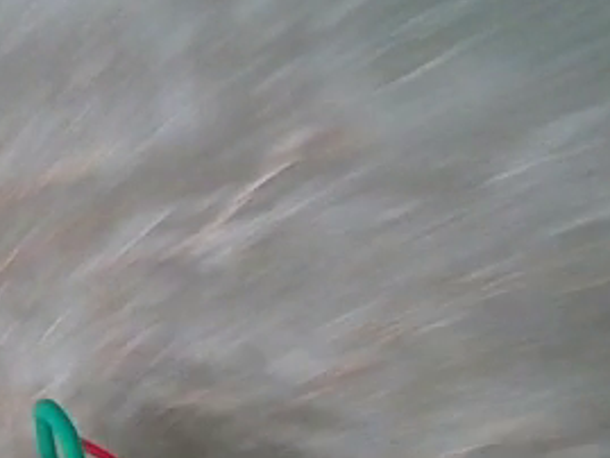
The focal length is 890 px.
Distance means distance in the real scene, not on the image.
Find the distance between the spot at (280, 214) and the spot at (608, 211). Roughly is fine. approx 6 cm
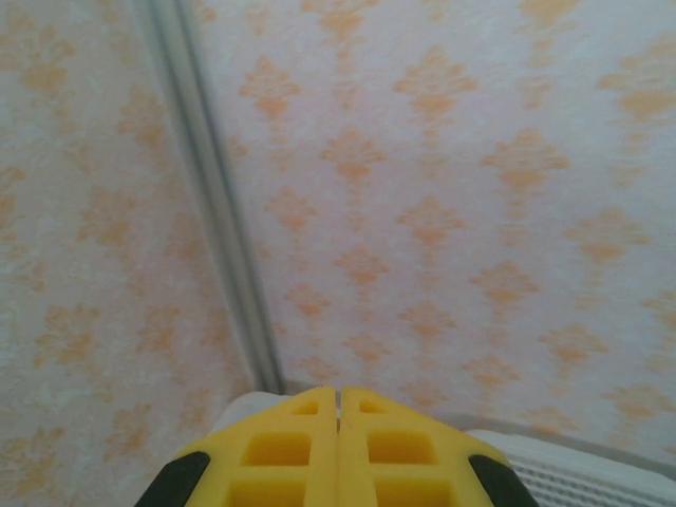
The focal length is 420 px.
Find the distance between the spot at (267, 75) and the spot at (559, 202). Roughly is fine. approx 27 cm
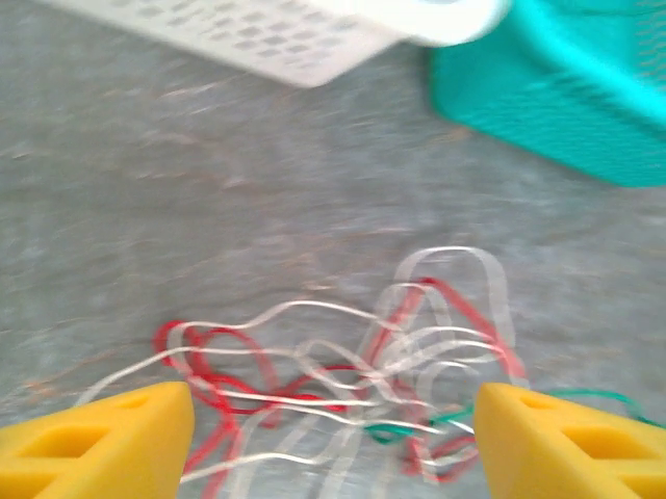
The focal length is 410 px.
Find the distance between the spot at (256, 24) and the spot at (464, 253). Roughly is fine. approx 17 cm
